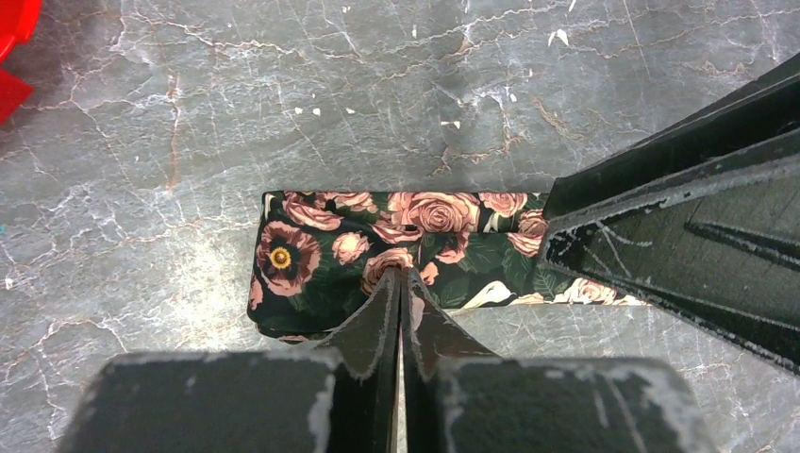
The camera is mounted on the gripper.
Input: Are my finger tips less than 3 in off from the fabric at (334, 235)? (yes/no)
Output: Yes
